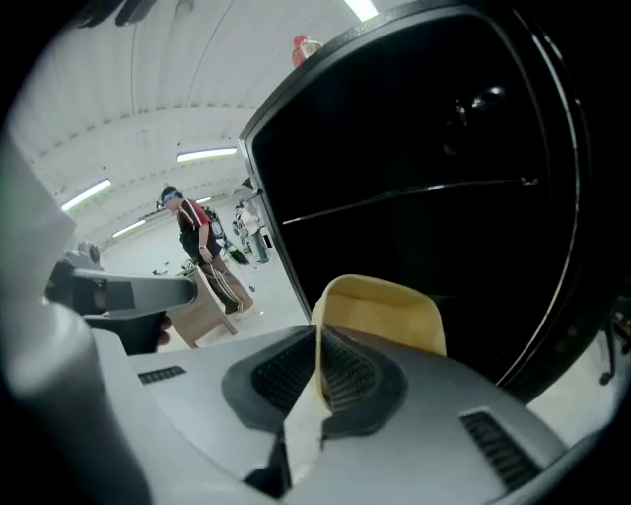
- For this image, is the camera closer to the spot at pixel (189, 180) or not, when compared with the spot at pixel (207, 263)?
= no
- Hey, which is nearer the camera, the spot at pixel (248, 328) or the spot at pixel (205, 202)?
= spot at pixel (248, 328)
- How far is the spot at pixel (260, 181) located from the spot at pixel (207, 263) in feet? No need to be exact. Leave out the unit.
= 5
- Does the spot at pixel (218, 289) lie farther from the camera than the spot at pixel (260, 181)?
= yes
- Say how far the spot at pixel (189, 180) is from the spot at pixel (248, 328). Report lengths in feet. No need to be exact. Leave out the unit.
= 13
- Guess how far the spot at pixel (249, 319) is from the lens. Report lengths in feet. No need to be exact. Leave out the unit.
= 5
